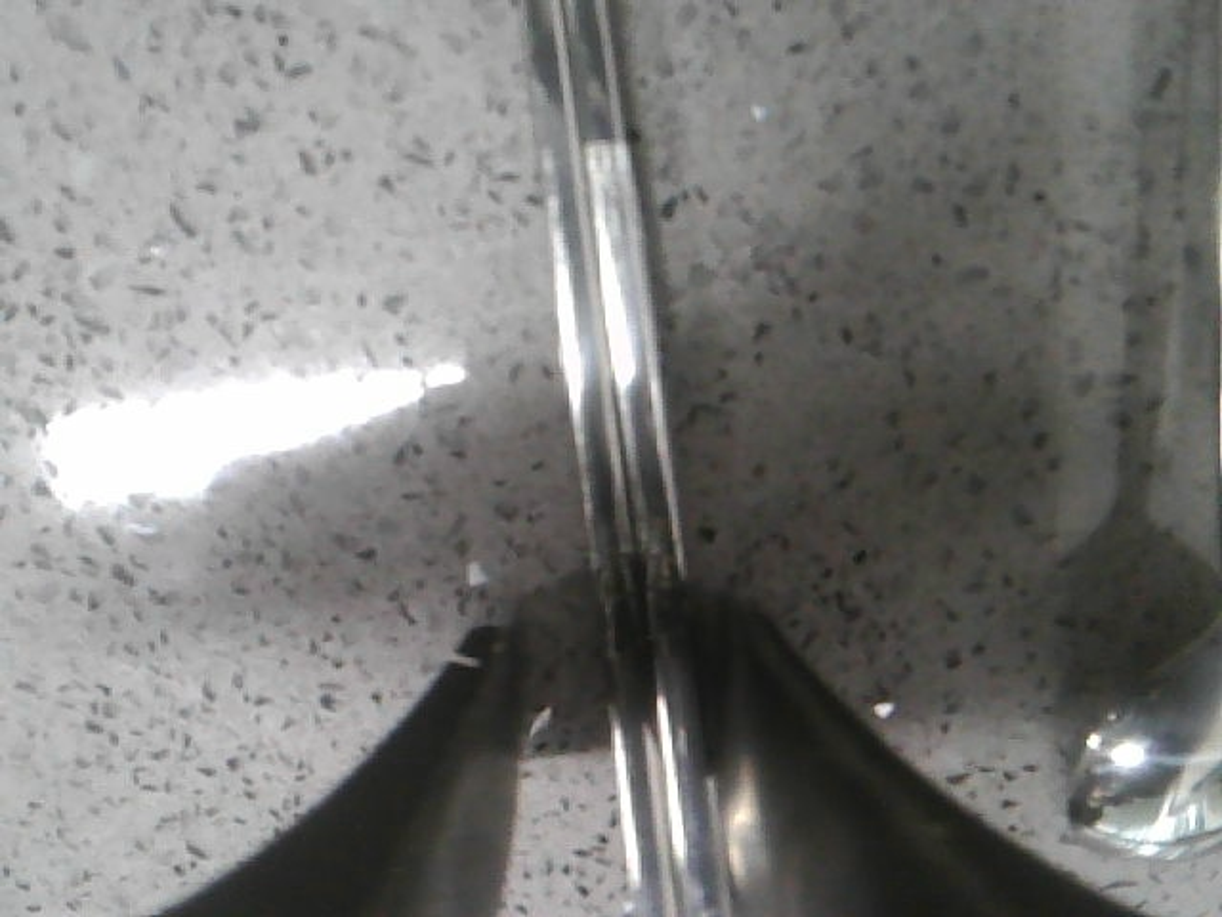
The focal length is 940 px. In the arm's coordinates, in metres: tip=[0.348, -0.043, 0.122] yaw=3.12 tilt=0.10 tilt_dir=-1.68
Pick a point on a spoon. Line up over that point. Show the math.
Spoon: at (1146, 767)
Going straight down, the gripper lands at: (627, 654)
Error right in the picture ≈ 0.072 m
Error up in the picture ≈ -0.020 m
Picture right, in the arm's axes = (cos(yaw), sin(yaw)) = (cos(3.12), sin(3.12)) = (-1.000, 0.022)
Picture up, in the arm's axes = (-sin(yaw), cos(yaw)) = (-0.022, -1.000)
Move = error right × picture right + error up × picture up = 0.072 × (-1.000, 0.022) + (-0.020) × (-0.022, -1.000) = (-0.072, 0.022) m
Goal = tip + move = (0.348, -0.043) + (-0.072, 0.022) = (0.276, -0.021) m
Distance to move = √((-0.072)² + 0.022²) = 0.075 m
Already lined up (within 0.02 m)? 0.075 ≥ 0.02, so no
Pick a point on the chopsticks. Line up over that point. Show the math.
Chopsticks: at (611, 344)
Going straight down, the gripper lands at: (627, 654)
Error right in the picture ≈ -0.001 m
Error up in the picture ≈ 0.042 m
Picture right, in the arm's axes = (cos(yaw), sin(yaw)) = (cos(3.12), sin(3.12)) = (-1.000, 0.022)
Picture up, in the arm's axes = (-sin(yaw), cos(yaw)) = (-0.022, -1.000)
Move = error right × picture right + error up × picture up = -0.001 × (-1.000, 0.022) + 0.042 × (-0.022, -1.000) = (0.000, -0.042) m
Goal = tip + move = (0.348, -0.043) + (0.000, -0.042) = (0.348, -0.085) m
Distance to move = √(0.000² + (-0.042)²) = 0.042 m
Already lined up (within 0.02 m)? 0.042 ≥ 0.02, so no
